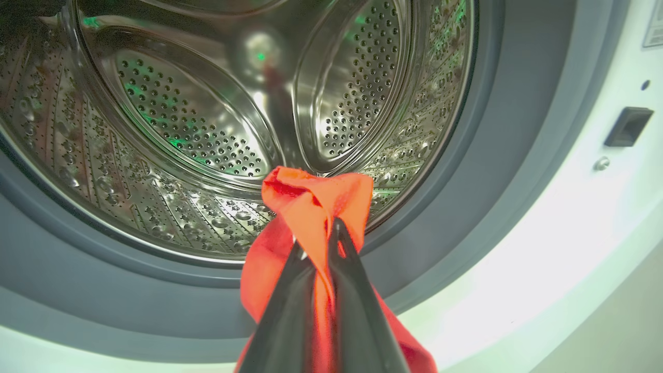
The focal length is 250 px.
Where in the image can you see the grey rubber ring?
(455, 170)

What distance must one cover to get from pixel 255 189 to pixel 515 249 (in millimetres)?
410

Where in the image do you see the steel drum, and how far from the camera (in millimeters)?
(207, 130), 420 millimeters

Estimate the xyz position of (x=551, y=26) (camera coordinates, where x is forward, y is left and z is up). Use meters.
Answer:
(0.095, -0.086, 0.060)

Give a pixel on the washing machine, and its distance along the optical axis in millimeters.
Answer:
(544, 207), 134 millimeters

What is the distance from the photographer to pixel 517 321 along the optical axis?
176mm

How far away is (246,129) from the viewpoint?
434 millimetres

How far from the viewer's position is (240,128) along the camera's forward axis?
0.43 m

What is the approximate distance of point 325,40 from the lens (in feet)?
1.21

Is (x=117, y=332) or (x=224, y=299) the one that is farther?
(x=224, y=299)

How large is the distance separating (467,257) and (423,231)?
32 millimetres

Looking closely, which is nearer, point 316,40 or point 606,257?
point 606,257

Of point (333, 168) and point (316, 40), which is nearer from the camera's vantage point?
point (316, 40)

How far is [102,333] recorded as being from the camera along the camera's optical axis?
0.453 ft

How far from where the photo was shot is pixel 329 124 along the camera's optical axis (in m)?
0.45

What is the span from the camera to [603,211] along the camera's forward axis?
14.1cm

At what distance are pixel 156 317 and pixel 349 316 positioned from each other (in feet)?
0.54

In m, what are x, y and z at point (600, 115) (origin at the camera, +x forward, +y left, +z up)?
(0.107, -0.119, 0.028)

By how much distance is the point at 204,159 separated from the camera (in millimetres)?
438

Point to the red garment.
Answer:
(311, 192)

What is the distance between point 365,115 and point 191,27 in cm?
29.6
